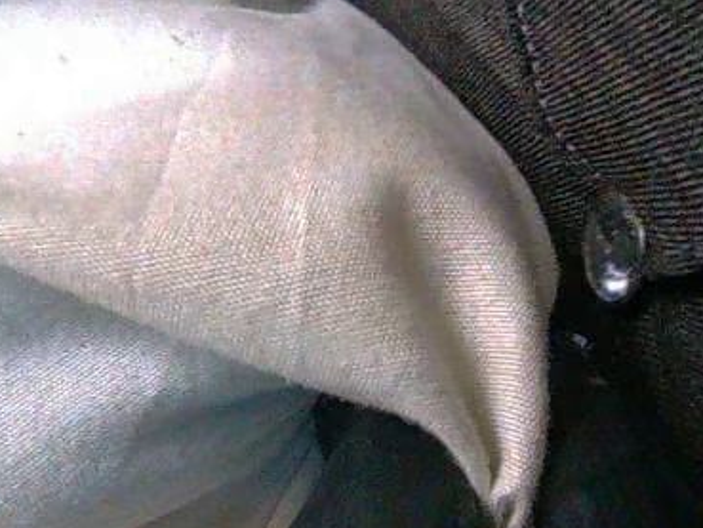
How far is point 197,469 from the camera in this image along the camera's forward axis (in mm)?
74

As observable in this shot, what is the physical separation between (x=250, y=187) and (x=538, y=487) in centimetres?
3.6

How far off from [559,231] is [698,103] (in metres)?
0.025

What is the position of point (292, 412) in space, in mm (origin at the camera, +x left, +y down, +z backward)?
(6, 15, -80)

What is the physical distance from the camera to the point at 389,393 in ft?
0.217

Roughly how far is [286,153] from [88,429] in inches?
1.13

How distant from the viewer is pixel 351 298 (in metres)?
0.064

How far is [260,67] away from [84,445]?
38mm

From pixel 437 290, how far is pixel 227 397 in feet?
0.070

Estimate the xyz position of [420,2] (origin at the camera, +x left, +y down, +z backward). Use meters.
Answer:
(-0.010, -0.035, -0.109)

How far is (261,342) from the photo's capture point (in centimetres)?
6.5

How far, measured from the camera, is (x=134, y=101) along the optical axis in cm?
7.5

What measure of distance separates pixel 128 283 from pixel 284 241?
0.042 feet

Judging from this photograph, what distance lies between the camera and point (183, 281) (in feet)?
0.208

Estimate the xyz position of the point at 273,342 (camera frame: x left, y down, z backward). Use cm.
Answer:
(0.6, 0.7, -6.5)

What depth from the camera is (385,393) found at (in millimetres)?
66

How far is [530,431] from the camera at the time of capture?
0.222 feet

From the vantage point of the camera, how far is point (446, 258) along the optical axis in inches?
2.82
